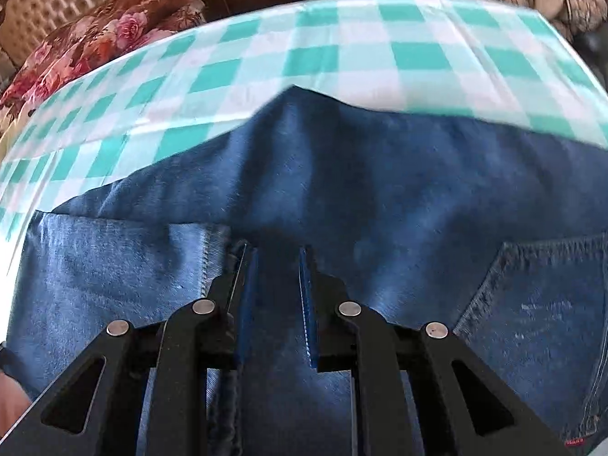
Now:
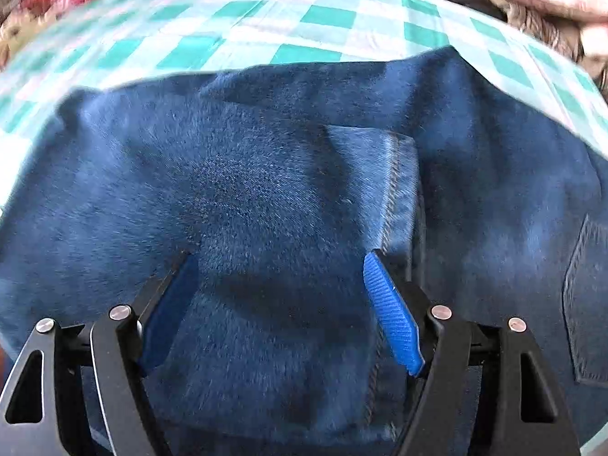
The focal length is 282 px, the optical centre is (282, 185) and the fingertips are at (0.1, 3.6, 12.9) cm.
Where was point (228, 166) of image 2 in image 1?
[114, 270]
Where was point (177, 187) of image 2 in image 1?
[91, 289]
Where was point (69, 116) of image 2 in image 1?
[37, 234]
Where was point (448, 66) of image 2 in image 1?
[285, 115]
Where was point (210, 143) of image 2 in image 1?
[103, 254]
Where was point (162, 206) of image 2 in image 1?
[85, 303]
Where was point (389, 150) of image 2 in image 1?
[203, 242]
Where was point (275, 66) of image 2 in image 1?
[144, 169]
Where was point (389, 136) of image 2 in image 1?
[203, 229]
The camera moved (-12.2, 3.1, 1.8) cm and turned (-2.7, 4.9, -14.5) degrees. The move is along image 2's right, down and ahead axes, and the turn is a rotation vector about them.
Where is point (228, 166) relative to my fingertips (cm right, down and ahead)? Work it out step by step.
Same point in image 1: (114, 270)
Lens distortion: too large to triangulate
Estimated depth ~ 14.6 cm
Right of the camera = (x - centre x) * depth / focal length = (228 - 282) * 14.6 / 282 = -2.8 cm
Down from the camera = (y - centre y) * depth / focal length = (166 - 185) * 14.6 / 282 = -1.0 cm
Offset = (right, down, depth) - fingertips = (-2.8, -1.0, 14.6) - (0.1, 3.6, 12.9) = (-2.9, -4.6, 1.7) cm
Is that point where the fingertips would close? no
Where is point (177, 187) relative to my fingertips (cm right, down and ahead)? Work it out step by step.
Same point in image 1: (91, 289)
Lens distortion: too large to triangulate
Estimated depth ~ 14.3 cm
Right of the camera ~ -5.6 cm
Down from the camera ~ 0.1 cm
Offset = (right, down, depth) - fingertips = (-5.6, 0.1, 14.3) - (0.1, 3.6, 12.9) = (-5.7, -3.5, 1.4) cm
Is that point where the fingertips would close? no
